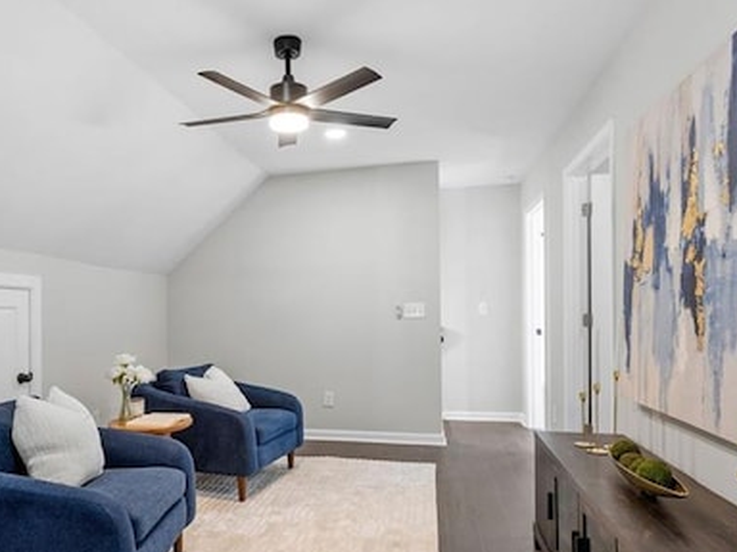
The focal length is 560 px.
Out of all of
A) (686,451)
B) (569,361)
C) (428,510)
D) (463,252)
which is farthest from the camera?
(463,252)

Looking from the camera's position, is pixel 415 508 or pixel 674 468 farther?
pixel 415 508

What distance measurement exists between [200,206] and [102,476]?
314 centimetres

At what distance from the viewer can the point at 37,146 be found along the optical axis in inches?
117

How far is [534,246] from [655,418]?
11.4ft

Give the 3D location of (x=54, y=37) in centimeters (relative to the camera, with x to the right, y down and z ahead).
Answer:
(-148, -112, 256)

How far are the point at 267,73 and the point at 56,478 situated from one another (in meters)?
2.43

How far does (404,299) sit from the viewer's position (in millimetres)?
5402

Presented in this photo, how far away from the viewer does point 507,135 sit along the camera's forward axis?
15.4ft

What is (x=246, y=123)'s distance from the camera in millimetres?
4131

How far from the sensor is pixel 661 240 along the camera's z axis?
2466 mm

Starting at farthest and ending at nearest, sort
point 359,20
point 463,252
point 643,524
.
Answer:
point 463,252
point 359,20
point 643,524

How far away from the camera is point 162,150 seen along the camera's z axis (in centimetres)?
394

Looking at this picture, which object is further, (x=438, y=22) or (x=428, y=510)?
(x=428, y=510)

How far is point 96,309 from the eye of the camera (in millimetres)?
4426

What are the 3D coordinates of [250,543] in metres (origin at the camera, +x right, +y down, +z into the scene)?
(-0.62, 1.40, 2.81)

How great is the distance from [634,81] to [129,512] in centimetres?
300

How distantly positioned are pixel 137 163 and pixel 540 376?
4.26m

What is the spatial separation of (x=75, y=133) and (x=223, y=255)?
260cm

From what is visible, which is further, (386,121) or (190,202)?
(190,202)

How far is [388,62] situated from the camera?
3.28 meters

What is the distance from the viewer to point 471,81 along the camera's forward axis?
3.63 metres

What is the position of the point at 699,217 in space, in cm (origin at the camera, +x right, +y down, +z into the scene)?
(113, -19, 214)
